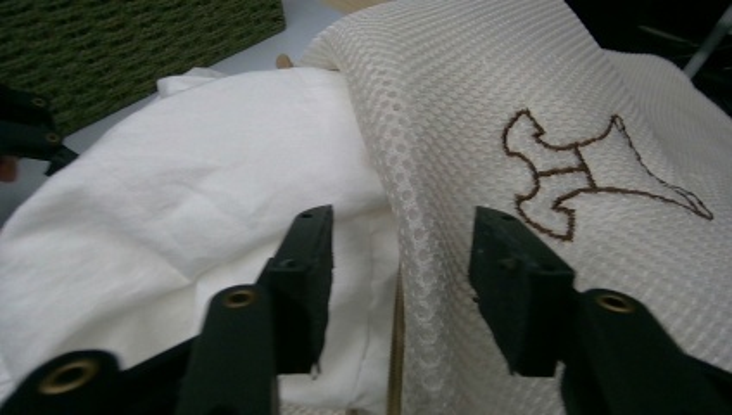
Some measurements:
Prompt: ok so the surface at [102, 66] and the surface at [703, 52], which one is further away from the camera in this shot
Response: The surface at [703, 52].

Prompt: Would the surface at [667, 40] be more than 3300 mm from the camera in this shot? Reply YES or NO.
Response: NO.

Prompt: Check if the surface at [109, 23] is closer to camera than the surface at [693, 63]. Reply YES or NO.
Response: YES.

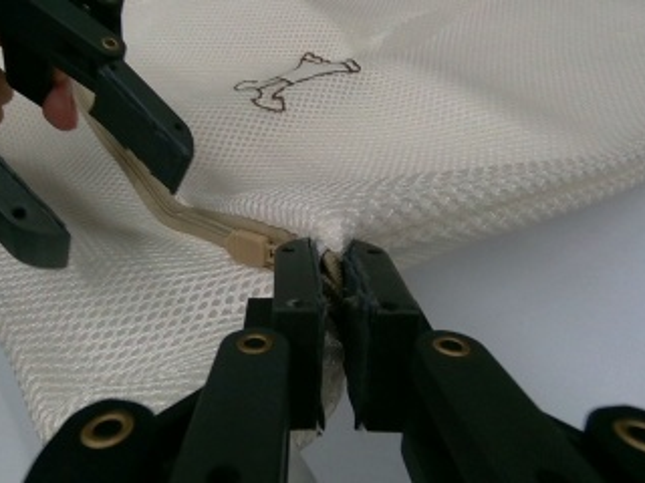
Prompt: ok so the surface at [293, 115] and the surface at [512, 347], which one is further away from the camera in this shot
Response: The surface at [293, 115].

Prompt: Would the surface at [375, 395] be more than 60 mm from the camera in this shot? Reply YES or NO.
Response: YES.

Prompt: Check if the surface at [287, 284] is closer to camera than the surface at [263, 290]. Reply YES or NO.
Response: YES.

